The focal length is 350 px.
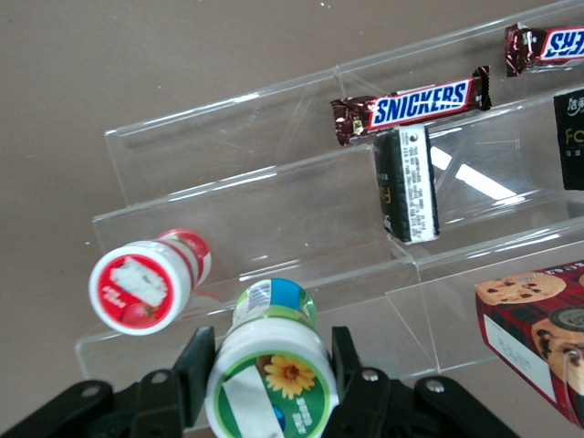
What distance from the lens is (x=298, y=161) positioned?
0.363 m

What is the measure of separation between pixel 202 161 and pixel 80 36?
0.174 m

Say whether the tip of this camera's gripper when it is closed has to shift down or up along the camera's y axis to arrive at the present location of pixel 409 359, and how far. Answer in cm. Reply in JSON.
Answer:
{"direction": "down", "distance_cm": 4.1}

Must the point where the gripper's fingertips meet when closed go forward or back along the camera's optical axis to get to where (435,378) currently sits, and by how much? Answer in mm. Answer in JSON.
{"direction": "back", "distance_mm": 52}

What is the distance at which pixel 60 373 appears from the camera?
0.391 metres

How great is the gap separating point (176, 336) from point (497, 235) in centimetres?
30.7

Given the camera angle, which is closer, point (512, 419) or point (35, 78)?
point (35, 78)

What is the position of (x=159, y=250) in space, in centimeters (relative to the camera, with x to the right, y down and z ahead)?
(-8.0, 1.8, 20.6)

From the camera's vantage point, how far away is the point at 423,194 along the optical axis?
0.225 m

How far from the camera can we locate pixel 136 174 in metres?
0.367

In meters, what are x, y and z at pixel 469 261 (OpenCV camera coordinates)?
(0.112, 0.027, 0.226)

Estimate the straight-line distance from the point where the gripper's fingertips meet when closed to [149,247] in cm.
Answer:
9.8

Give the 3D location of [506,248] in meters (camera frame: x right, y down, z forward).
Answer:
(0.137, 0.019, 0.227)

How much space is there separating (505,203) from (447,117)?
108 mm

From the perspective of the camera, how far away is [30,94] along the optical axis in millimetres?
359

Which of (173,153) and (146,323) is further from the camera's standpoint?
(173,153)

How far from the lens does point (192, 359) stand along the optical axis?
119mm

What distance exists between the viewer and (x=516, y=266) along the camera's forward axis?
22.5cm

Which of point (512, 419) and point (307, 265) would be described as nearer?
point (307, 265)

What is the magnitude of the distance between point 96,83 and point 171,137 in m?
0.094

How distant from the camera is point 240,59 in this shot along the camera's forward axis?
0.353 metres

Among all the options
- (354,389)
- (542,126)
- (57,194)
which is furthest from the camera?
(57,194)

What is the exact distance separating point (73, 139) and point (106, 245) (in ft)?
0.379

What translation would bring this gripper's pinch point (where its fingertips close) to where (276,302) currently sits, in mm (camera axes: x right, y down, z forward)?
(-1, -10, 27)

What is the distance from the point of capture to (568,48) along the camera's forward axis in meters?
0.302

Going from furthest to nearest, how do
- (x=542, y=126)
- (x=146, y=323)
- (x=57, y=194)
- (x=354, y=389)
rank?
1. (x=57, y=194)
2. (x=542, y=126)
3. (x=146, y=323)
4. (x=354, y=389)

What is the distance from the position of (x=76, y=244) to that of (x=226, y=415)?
321 millimetres
